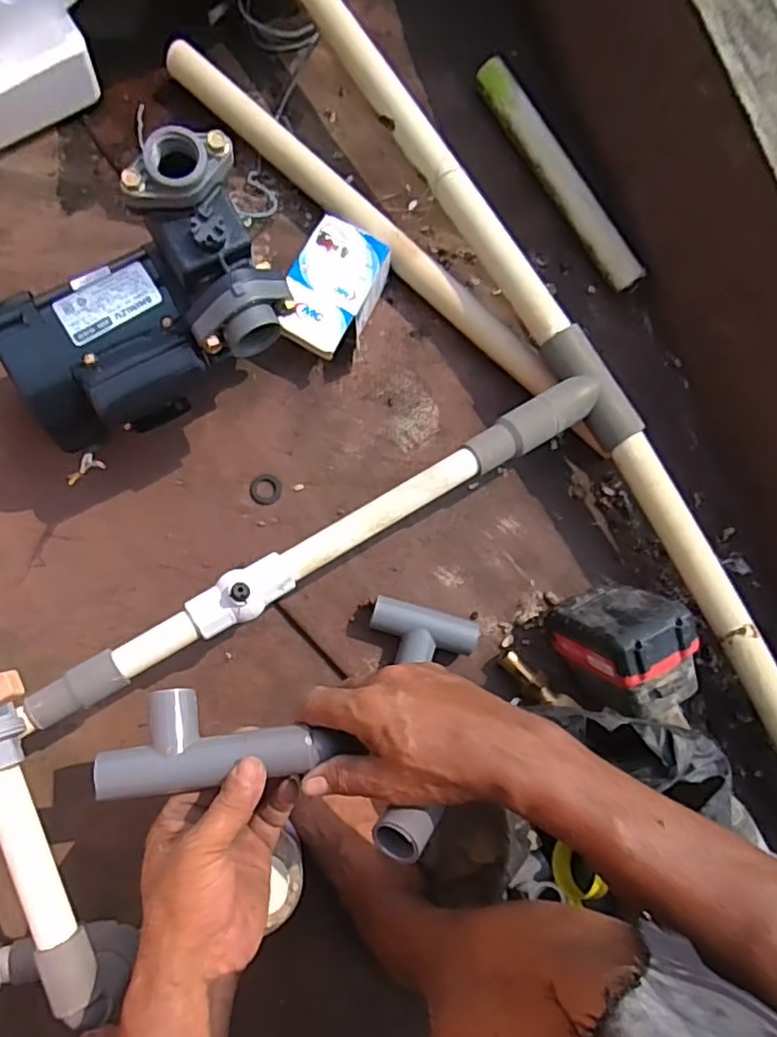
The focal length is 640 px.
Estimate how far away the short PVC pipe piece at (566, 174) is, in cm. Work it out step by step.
Edges: (483, 64), (633, 285)
Physical size ≈ 28.1 cm
Size in pixels = sqrt((633 - 483)^2 + (285 - 64)^2) = 267 px
Depth = focal length * physical size / size in pixels = 640 * 28.1 / 267 = 67.4 cm
